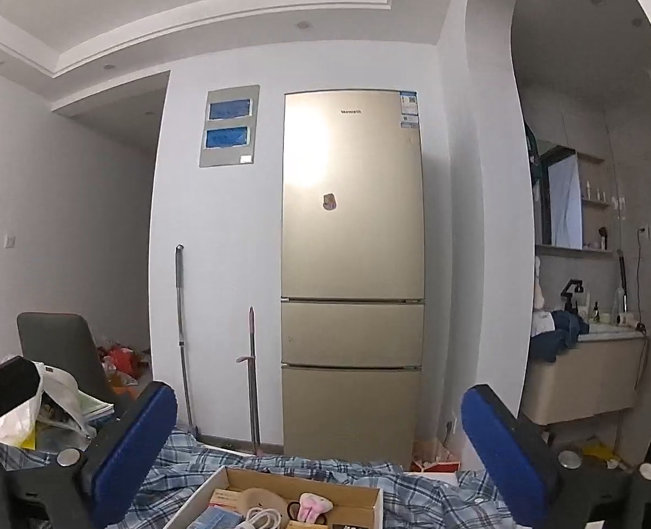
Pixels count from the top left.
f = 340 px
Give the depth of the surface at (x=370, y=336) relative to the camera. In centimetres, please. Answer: 120.9 centimetres.
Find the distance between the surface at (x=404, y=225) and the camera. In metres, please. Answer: 1.205 metres.
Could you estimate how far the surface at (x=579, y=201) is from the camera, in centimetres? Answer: The surface at (x=579, y=201) sits about 157.1 centimetres away.
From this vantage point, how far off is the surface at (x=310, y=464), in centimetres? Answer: It's roughly 47.8 centimetres from the lens.
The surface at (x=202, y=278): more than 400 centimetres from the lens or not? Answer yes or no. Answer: No.
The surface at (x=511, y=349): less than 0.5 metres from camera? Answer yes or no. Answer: No.
